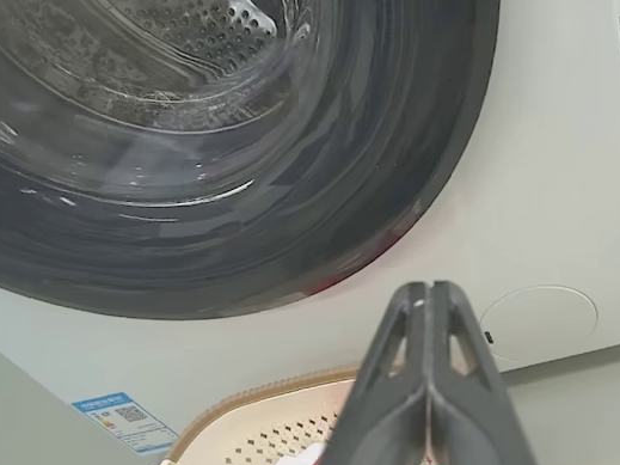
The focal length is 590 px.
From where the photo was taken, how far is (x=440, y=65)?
37.3 centimetres

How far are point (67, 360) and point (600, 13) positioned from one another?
562 millimetres

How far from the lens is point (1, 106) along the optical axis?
1.638 feet

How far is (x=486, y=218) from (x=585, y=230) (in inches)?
3.39

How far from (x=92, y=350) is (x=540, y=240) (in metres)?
0.433

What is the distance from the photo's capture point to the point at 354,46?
39.7cm

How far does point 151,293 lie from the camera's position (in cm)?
50.6

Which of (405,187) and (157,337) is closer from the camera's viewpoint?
(405,187)

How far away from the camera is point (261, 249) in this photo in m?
0.472

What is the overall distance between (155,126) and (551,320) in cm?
37.4

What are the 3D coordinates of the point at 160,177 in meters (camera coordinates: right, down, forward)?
(-0.109, -0.041, 0.489)

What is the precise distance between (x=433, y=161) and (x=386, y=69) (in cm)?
6.9

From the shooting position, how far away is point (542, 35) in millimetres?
365

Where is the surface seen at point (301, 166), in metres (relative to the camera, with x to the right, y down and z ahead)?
(-0.004, -0.048, 0.444)

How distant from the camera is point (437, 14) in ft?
1.170

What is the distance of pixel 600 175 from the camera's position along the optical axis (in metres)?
0.418

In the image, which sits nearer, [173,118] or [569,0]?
[569,0]

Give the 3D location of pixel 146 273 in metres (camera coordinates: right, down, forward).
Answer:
(-0.125, 0.033, 0.501)

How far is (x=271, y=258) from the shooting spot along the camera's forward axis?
1.550 feet

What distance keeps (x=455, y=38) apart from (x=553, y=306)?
0.271 metres
